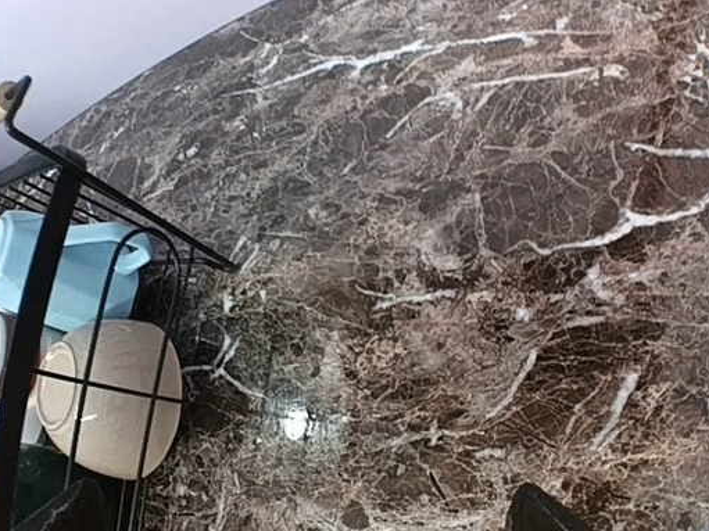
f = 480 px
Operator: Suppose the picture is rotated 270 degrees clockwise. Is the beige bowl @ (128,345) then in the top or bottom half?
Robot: bottom
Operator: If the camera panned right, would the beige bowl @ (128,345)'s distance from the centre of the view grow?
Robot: yes
